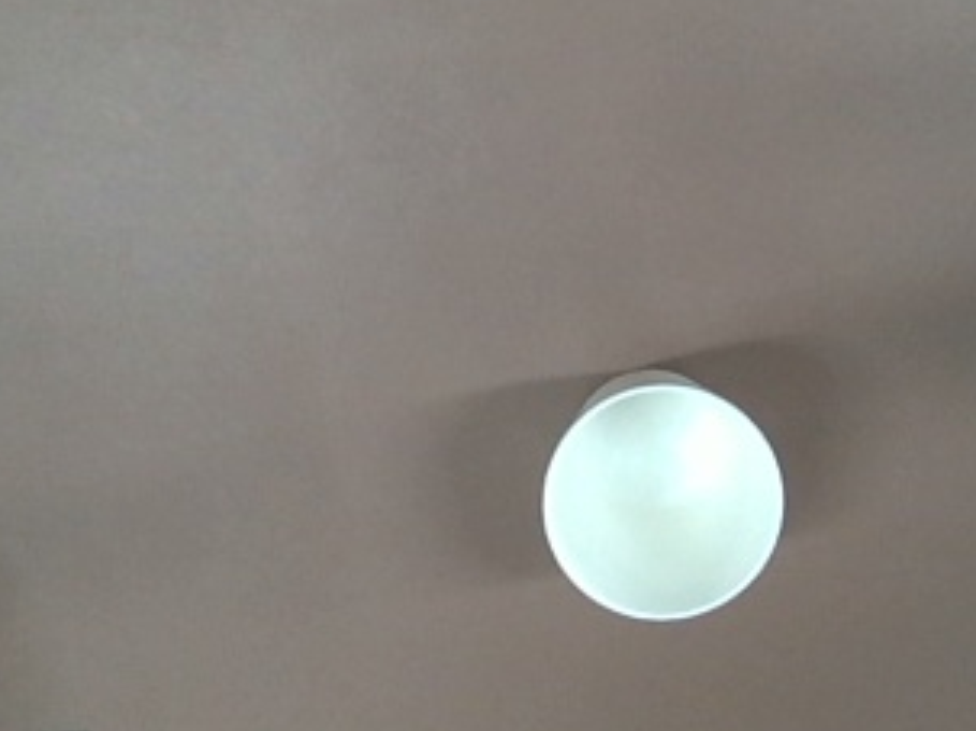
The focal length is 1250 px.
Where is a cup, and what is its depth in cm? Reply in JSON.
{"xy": [629, 474], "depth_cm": 44.8}
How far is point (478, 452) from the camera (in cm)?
48.3
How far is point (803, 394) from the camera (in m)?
0.475
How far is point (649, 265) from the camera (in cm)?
46.9
